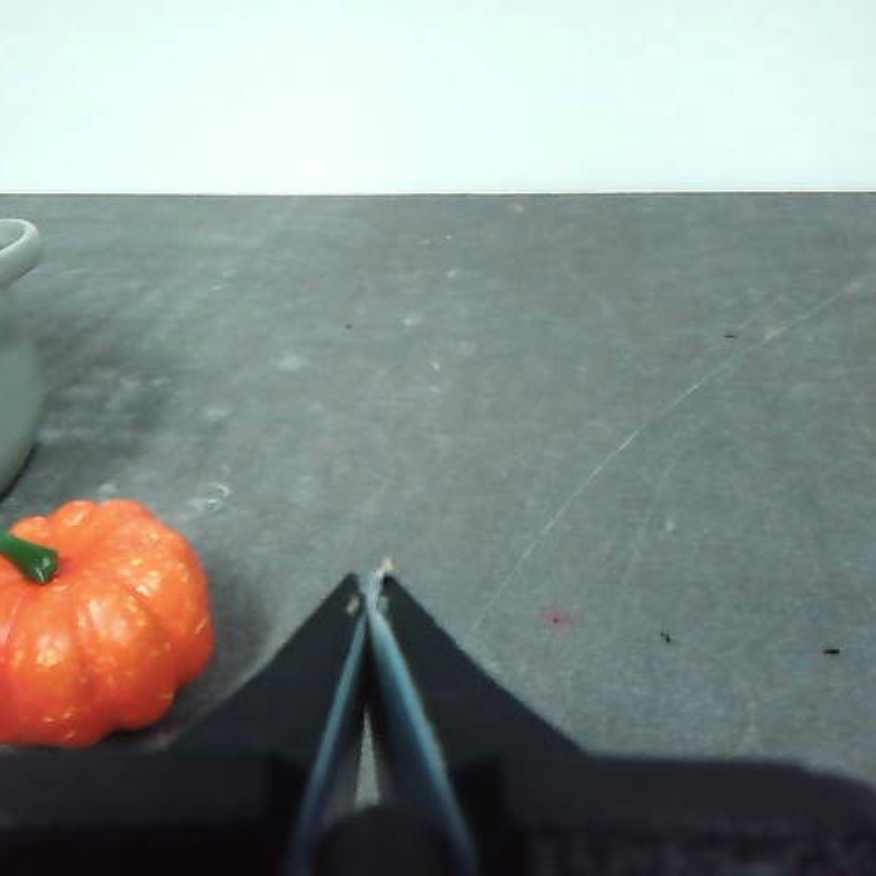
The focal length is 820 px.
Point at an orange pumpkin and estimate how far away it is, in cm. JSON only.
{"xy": [75, 619], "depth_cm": 23.9}
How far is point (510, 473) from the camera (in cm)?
37.2
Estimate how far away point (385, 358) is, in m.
0.478
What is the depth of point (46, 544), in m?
0.266
